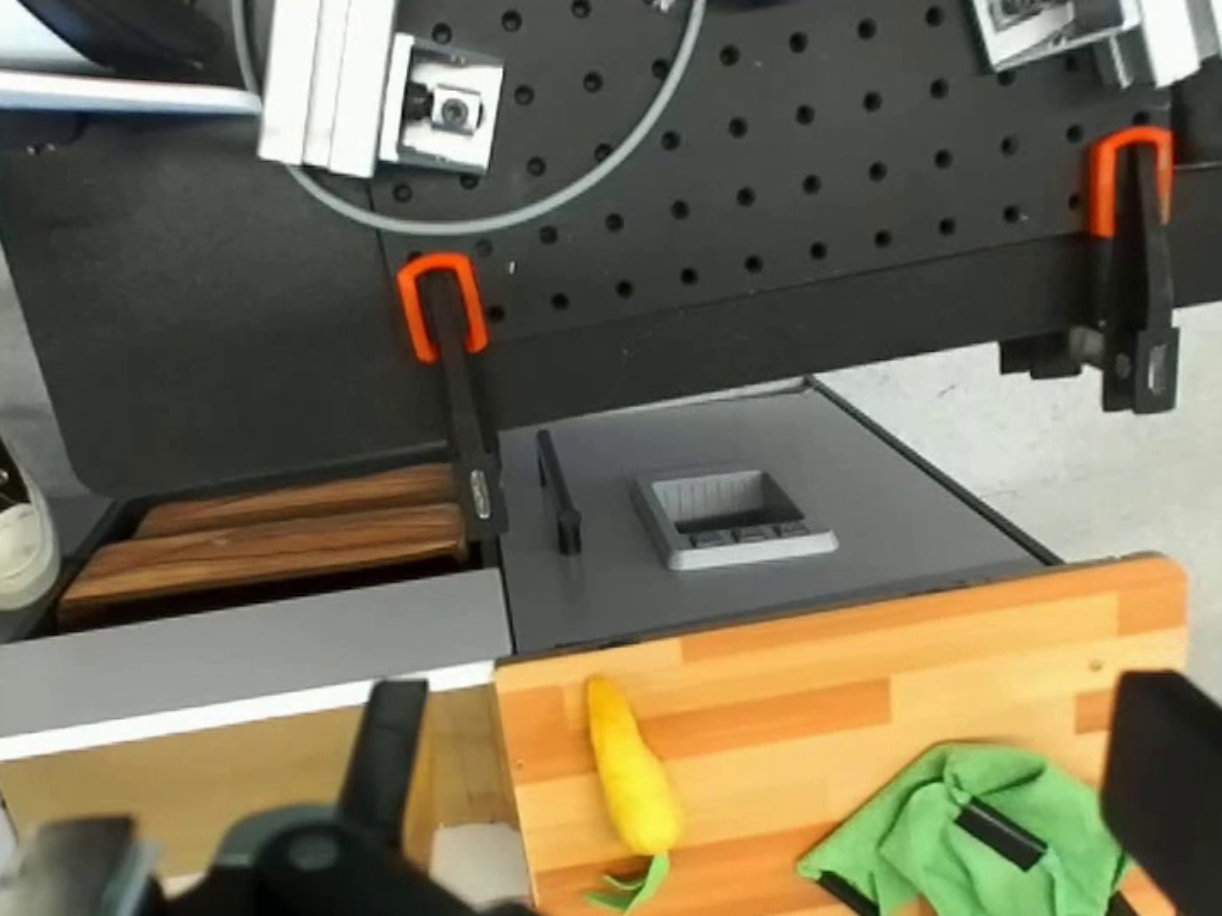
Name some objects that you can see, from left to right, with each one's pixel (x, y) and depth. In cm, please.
1. orange black clamp: [441, 306]; 57.5 cm
2. yellow corn toy: [643, 809]; 67.3 cm
3. orange black clamp: [1132, 337]; 57.9 cm

